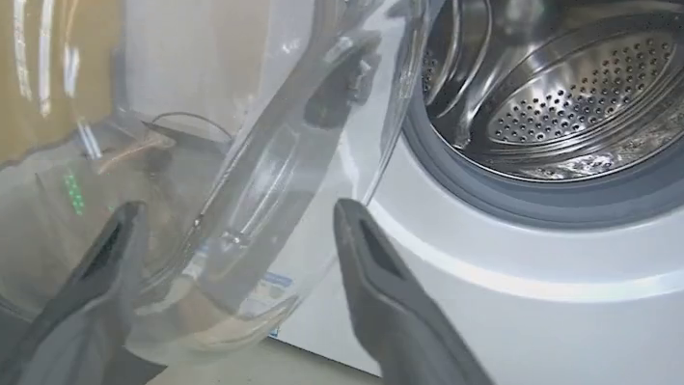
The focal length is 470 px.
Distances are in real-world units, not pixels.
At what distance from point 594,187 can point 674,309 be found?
0.488 ft

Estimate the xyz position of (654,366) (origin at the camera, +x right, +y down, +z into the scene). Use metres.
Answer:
(0.343, 0.193, 0.586)

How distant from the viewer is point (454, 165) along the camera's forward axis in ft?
1.76

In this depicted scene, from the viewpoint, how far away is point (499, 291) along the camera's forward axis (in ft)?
1.89

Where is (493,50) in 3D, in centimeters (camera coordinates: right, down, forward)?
(24.3, -23.3, 82.8)

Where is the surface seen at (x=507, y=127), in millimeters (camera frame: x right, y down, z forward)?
(276, -111, 869)

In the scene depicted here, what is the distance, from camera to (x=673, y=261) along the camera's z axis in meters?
0.54

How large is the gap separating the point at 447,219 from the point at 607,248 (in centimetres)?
16.2

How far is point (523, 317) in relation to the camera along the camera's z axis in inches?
23.08

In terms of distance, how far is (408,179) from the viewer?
548 millimetres

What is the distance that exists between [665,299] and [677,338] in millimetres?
55

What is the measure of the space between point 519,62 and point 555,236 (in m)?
0.38

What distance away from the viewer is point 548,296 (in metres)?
0.57

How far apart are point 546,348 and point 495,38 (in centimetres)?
48.5

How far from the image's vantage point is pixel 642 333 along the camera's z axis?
1.866ft

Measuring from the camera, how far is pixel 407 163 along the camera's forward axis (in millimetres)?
538

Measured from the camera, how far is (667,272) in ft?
1.79
